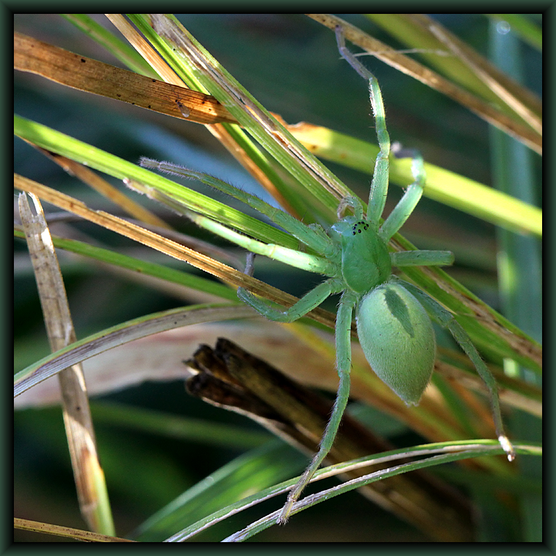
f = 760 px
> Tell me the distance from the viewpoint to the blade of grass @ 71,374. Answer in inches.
I'd say 2.9 inches.
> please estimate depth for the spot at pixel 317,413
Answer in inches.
Roughly 3.1 inches from the viewpoint.
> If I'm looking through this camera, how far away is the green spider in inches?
3.0 inches or so.
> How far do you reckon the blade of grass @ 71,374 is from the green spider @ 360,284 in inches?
The distance is about 1.2 inches.
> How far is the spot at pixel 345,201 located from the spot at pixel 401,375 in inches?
Just about 0.7 inches.
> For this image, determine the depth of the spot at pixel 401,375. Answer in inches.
About 2.7 inches from the camera.
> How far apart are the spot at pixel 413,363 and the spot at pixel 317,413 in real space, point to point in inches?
Around 0.6 inches.
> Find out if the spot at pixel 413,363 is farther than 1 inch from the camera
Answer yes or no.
yes
